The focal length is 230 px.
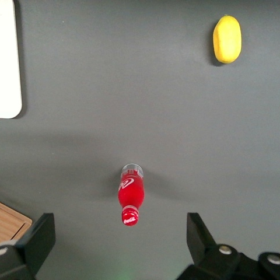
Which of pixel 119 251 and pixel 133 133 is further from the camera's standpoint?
pixel 119 251

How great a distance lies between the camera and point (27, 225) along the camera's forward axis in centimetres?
54.8

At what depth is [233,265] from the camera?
0.09m

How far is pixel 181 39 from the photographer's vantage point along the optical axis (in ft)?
1.54

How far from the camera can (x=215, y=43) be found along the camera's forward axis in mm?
443

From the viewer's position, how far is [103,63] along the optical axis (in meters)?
0.48

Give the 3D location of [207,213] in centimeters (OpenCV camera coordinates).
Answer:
(17.2, 18.8, 58.1)

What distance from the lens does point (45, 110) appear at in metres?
0.50

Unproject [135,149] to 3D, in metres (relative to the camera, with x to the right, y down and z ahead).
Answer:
(-0.012, 0.023, 0.530)

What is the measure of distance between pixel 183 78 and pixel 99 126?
0.708 feet

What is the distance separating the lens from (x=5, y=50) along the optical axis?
1.509ft

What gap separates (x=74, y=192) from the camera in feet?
1.83

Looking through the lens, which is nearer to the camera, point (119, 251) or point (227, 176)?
point (227, 176)

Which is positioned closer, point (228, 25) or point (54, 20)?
point (228, 25)

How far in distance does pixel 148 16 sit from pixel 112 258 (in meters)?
0.61

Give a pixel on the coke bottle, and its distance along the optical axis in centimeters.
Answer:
[130, 201], 40.4 centimeters

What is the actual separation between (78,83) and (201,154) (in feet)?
1.07

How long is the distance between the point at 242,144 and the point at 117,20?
39.2 centimetres
